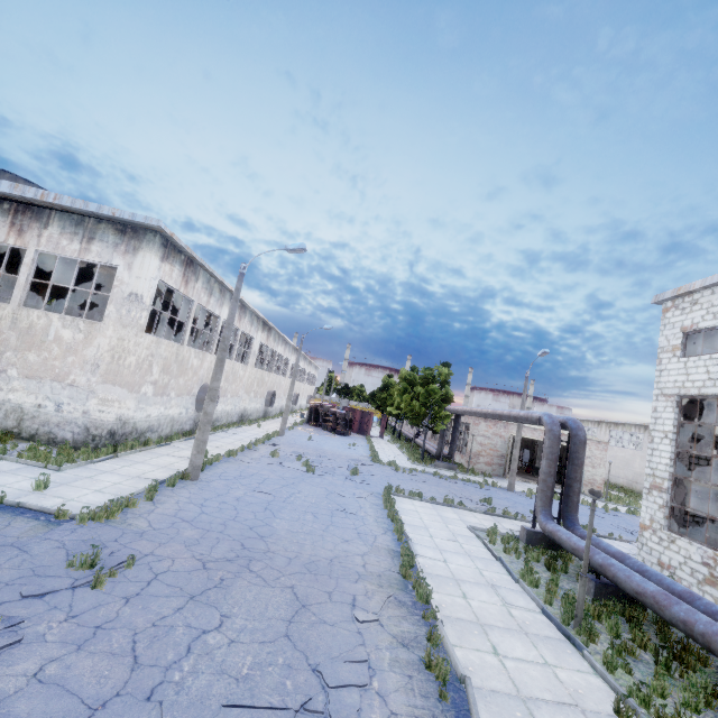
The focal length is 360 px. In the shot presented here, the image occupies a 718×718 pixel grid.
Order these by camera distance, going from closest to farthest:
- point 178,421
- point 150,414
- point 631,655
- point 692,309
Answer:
1. point 631,655
2. point 692,309
3. point 150,414
4. point 178,421

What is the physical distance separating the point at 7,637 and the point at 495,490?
25.3m

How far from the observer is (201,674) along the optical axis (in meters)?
5.20

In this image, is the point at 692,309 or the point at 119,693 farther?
the point at 692,309

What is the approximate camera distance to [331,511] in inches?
539

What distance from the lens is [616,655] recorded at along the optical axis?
7742 mm

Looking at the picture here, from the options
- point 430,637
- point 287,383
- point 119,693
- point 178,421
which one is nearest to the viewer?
point 119,693

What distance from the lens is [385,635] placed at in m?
6.92

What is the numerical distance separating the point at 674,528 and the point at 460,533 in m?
8.24

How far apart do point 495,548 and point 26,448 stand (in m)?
17.5

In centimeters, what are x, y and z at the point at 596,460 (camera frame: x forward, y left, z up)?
(3300, -2181, -933)

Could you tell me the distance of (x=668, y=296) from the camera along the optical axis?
15039 mm

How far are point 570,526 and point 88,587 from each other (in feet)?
48.9

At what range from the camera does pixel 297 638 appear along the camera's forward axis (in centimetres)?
634

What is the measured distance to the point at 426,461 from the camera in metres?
30.0

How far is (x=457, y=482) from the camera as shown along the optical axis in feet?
81.6

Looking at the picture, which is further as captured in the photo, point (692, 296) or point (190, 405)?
point (190, 405)

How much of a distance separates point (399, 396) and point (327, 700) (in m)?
40.8

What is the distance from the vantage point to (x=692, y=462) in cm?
1457

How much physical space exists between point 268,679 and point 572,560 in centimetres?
1234

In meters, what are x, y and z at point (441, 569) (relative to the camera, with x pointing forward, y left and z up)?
(10.42, -2.39, -6.11)

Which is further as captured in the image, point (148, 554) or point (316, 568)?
point (316, 568)

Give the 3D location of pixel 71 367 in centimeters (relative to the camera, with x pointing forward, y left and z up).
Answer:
(1520, 1219, -36)
